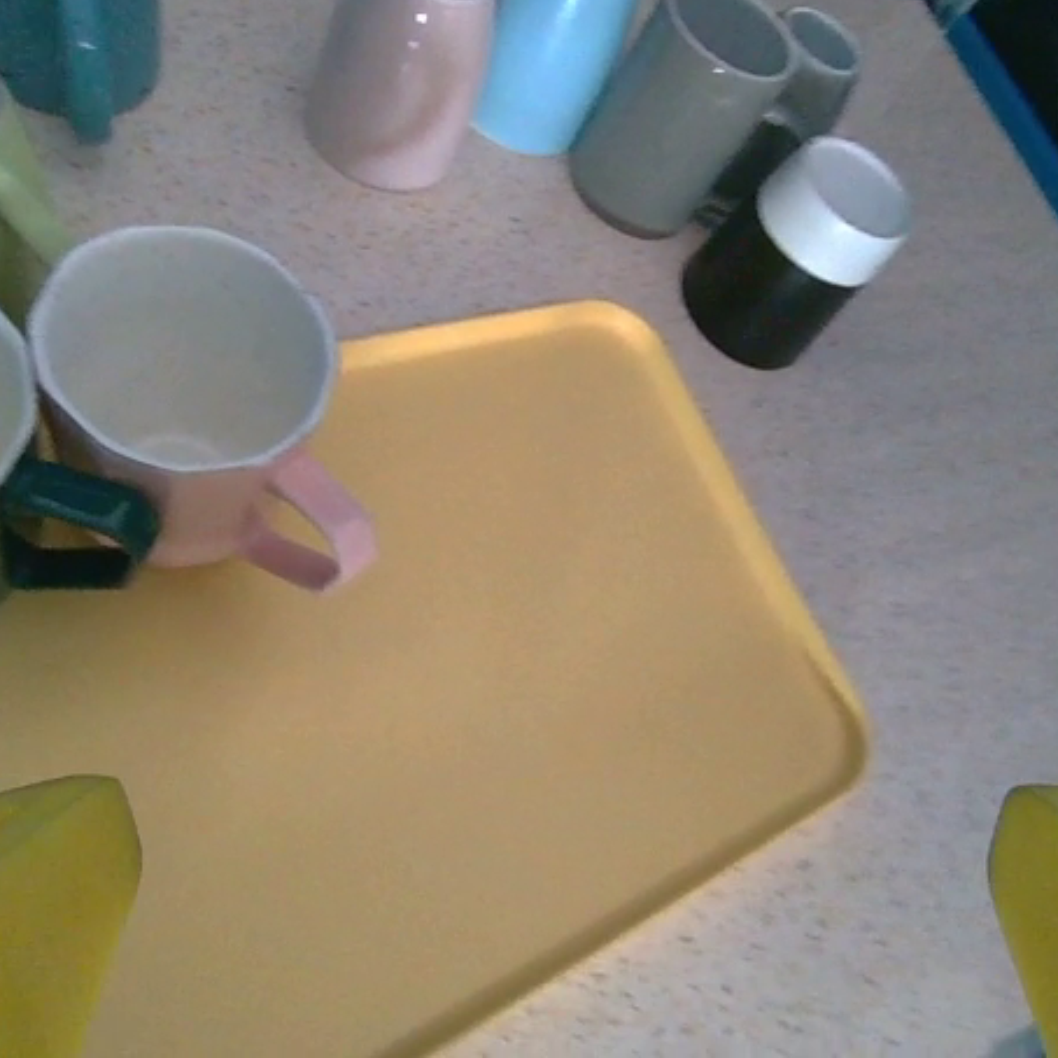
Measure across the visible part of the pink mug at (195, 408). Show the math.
Real size ≈ 10.3 cm
Edge pixels: (159, 228), (226, 557)
Size in pixels = √((226 - 159)² + (557 - 228)²) = 336 px
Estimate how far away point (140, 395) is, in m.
0.30
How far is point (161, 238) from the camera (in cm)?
26.8
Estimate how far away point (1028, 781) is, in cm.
45.9
